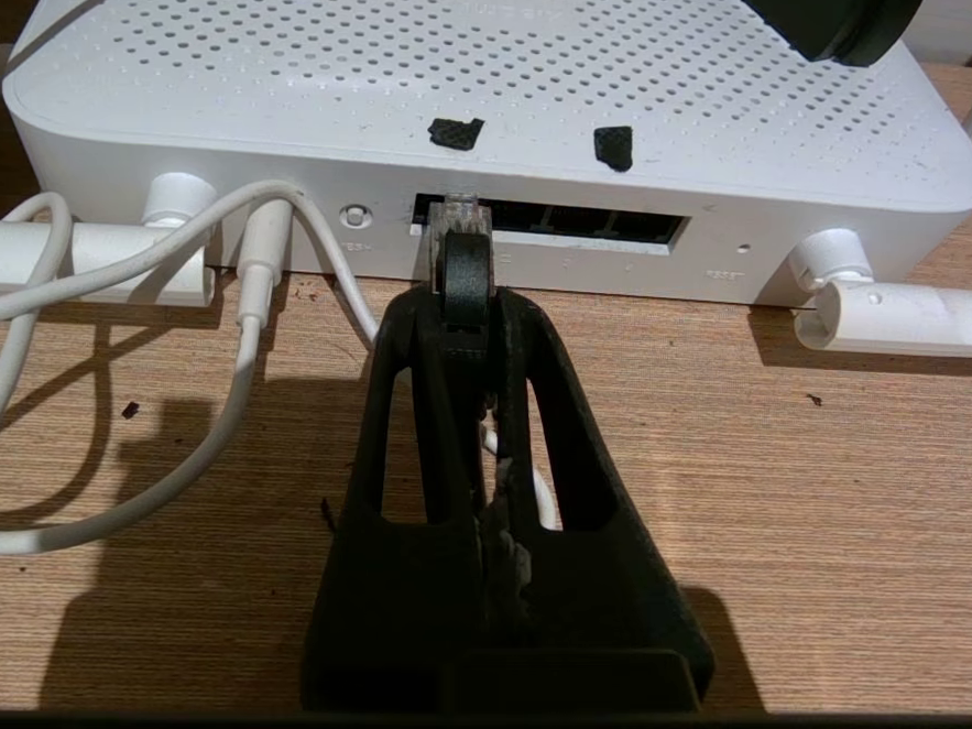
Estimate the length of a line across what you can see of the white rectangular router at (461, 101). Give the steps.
Actual size ≈ 19.6 cm
Edge pixels: (12, 69), (967, 138)
Apparent size = √((967 − 12)² + (138 − 69)²) = 957 px
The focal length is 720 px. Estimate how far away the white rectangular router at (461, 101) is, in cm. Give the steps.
Depth = focal length × actual size / apparent size = 720 × 19.6 / 957 = 14.7 cm
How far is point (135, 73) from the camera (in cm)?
13.7
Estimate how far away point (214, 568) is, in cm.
12.2
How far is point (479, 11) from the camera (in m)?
0.158
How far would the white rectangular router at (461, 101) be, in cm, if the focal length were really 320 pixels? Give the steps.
Depth = focal length × actual size / apparent size = 320 × 19.6 / 957 = 6.6 cm
